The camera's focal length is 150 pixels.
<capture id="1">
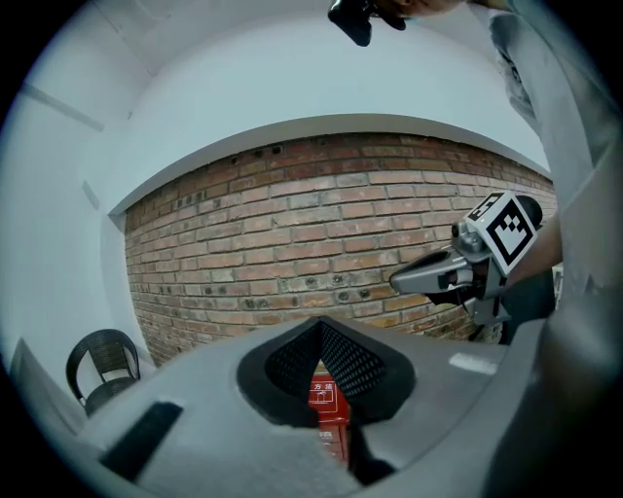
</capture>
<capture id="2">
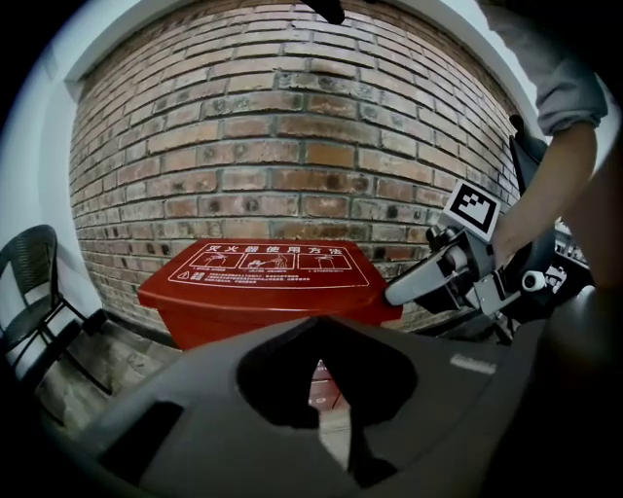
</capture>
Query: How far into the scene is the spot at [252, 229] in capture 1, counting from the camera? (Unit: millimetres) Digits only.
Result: 519
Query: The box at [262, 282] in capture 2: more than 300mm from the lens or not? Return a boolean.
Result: false
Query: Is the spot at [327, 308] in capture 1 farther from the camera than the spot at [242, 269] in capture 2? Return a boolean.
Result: true
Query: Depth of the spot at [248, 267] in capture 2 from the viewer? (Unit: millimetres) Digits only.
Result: 204
